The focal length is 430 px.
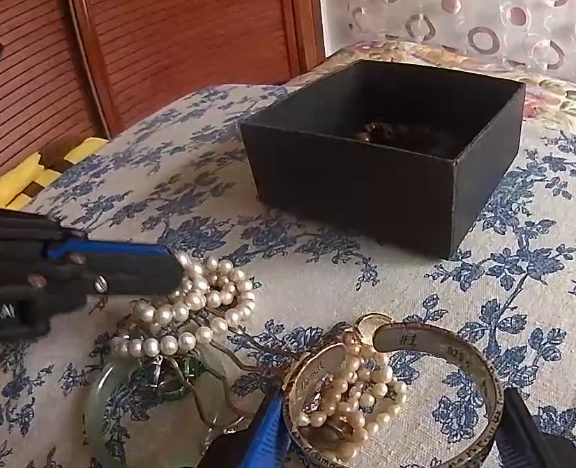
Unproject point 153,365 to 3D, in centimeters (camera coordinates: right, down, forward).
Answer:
(-6.5, 5.7, 18.6)

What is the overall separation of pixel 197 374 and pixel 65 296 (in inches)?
2.88

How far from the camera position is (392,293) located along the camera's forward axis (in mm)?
194

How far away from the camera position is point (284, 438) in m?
0.11

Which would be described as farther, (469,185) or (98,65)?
(98,65)

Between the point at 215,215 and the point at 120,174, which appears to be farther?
the point at 120,174

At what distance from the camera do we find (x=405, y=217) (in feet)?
0.66

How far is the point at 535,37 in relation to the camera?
5.317ft

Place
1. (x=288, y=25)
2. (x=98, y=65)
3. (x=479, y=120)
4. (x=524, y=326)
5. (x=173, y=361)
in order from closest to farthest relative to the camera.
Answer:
(x=524, y=326) → (x=173, y=361) → (x=479, y=120) → (x=98, y=65) → (x=288, y=25)

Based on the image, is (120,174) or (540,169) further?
(120,174)

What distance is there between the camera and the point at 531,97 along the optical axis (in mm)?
1021

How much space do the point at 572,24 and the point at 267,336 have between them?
205.5 cm

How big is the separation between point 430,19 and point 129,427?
223.1cm

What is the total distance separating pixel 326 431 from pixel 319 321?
0.06 m

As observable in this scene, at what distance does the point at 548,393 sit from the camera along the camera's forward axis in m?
0.13

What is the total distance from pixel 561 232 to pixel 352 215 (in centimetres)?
11.6

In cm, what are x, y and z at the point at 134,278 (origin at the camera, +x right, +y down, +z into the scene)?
(-6.4, 1.6, 17.1)

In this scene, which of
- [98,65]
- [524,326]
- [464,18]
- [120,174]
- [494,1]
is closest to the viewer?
[524,326]

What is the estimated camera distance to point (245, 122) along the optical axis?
0.24 meters

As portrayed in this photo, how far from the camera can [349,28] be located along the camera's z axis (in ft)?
7.26

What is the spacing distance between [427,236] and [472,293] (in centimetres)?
3.5

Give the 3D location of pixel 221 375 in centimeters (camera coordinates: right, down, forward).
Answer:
(-3.1, 6.0, 17.9)

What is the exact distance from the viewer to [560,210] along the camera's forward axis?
0.22 m
